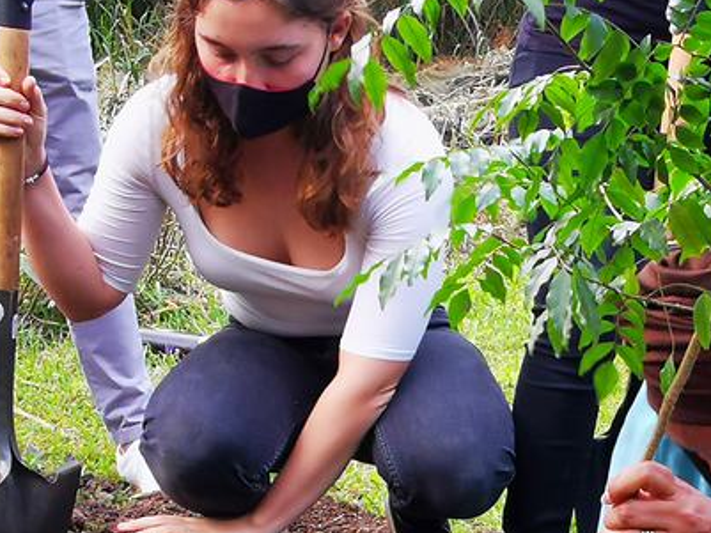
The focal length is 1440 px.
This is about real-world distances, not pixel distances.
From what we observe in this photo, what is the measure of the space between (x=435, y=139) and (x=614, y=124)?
1.26m

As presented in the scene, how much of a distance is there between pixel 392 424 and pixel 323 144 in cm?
49

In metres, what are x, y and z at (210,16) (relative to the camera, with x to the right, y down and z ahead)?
(-0.22, -0.39, 2.31)

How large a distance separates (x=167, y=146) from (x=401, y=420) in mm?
608

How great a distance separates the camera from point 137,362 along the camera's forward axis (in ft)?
10.8

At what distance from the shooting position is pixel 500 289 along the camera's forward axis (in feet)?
3.91

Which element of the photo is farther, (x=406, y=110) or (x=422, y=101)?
(x=422, y=101)

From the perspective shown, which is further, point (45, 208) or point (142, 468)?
point (142, 468)

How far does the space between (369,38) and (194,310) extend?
3841 mm

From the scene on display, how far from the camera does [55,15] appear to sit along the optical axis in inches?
132

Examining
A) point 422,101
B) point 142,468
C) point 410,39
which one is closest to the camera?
point 410,39

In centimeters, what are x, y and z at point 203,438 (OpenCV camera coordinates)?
(-25, 29, 244)

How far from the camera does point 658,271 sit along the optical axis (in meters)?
1.49

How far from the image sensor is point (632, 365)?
1322 mm

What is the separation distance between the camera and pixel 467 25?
8162mm

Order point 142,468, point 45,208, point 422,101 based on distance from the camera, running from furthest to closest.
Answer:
1. point 422,101
2. point 142,468
3. point 45,208

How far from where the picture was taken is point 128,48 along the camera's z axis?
6304 millimetres

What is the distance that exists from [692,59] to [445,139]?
207 inches

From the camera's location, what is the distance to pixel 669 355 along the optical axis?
1520 mm

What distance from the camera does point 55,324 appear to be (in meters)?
4.81

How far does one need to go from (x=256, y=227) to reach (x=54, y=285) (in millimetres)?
348

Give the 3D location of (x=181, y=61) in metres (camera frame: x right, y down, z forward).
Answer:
(-0.28, -0.33, 2.42)

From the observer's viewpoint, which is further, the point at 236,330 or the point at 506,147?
the point at 236,330
